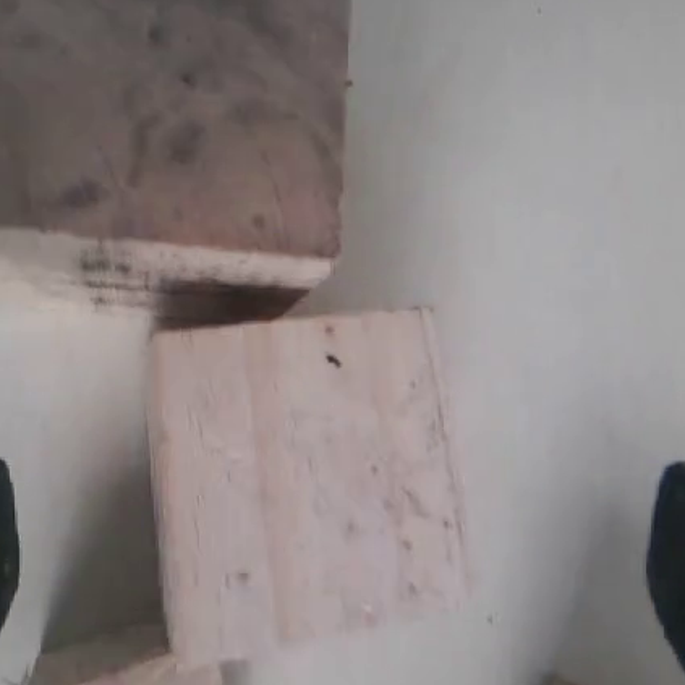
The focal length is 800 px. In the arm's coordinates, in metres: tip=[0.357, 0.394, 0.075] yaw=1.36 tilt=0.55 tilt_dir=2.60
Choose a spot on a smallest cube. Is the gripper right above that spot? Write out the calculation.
Smallest cube: pixel (127, 676)
Going straight down, the gripper lands at: (304, 502)
Gap right in the image: about -0.031 m
Gap up in the image: about -0.037 m
Image right, in the arm's axes = (cos(yaw), sin(yaw)) = (cos(1.36), sin(1.36)) = (0.209, 0.978)
Image up, in the arm's axes = (-sin(yaw), cos(yaw)) = (-0.978, 0.209)
Move = gap right * image right + gap up * image up = -0.031 * (0.209, 0.978) + (-0.037) * (-0.978, 0.209) = (0.030, -0.038) m
Goal = tip + move = (0.357, 0.394) + (0.030, -0.038) = (0.387, 0.356) m
Length of the move = sqrt(0.030^2 + (-0.038)^2) = 0.048 m
Lined up (within 0.02 m)? 0.048 >= 0.02, so no
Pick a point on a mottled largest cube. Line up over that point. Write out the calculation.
Mottled largest cube: pixel (127, 101)
Going straight down, the gripper lands at: (304, 502)
Gap right in the image: about -0.036 m
Gap up in the image: about 0.070 m
Image right, in the arm's axes = (cos(yaw), sin(yaw)) = (cos(1.36), sin(1.36)) = (0.209, 0.978)
Image up, in the arm's axes = (-sin(yaw), cos(yaw)) = (-0.978, 0.209)
Move = gap right * image right + gap up * image up = -0.036 * (0.209, 0.978) + 0.070 * (-0.978, 0.209) = (-0.076, -0.021) m
Goal = tip + move = (0.357, 0.394) + (-0.076, -0.021) = (0.281, 0.373) m
Length of the move = sqrt((-0.076)^2 + (-0.021)^2) = 0.079 m
Lined up to begin with (within 0.02 m)? 0.079 >= 0.02, so no
